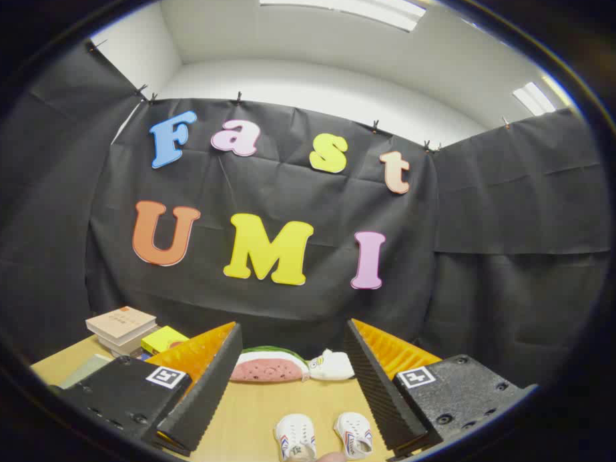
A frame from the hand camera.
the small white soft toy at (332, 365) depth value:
58.7 cm
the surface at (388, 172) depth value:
108.7 cm
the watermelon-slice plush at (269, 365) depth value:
53.2 cm
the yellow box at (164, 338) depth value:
50.6 cm
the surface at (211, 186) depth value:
88.2 cm
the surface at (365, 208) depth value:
102.0 cm
